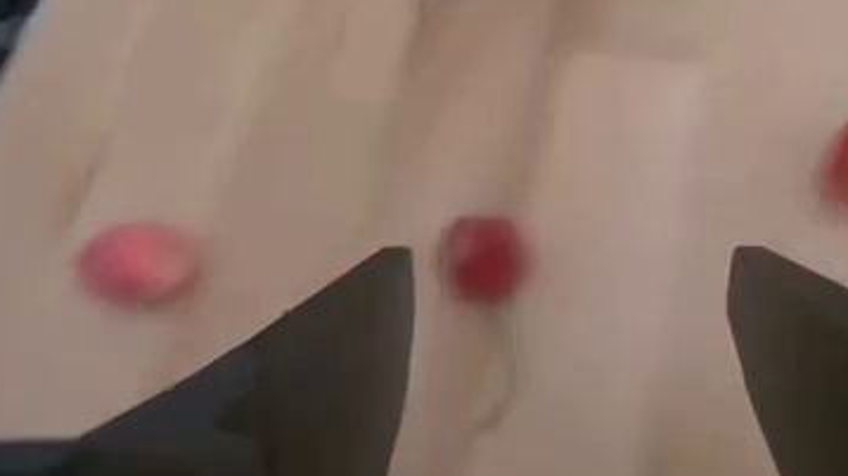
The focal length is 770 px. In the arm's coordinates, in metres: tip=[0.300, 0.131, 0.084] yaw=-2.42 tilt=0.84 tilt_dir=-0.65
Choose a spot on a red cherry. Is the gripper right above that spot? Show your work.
Red cherry: at (482, 249)
Spot straight below the gripper: (637, 382)
Offset right in the picture ≈ -0.038 m
Offset up in the picture ≈ 0.033 m
Picture right, in the arm's axes = (cos(yaw), sin(yaw)) = (cos(-2.42), sin(-2.42)) = (-0.751, -0.661)
Picture up, in the arm's axes = (-sin(yaw), cos(yaw)) = (0.661, -0.751)
Move = offset right · picture right + offset up · picture up = -0.038 · (-0.751, -0.661) + 0.033 · (0.661, -0.751) = (0.050, 0.000) m
Target = tip + move = (0.300, 0.131) + (0.050, 0.000) = (0.350, 0.131) m
Distance to move = √(0.050² + 0.000²) = 0.050 m
Lined up (within 0.02 m)? 0.050 ≥ 0.02, so no
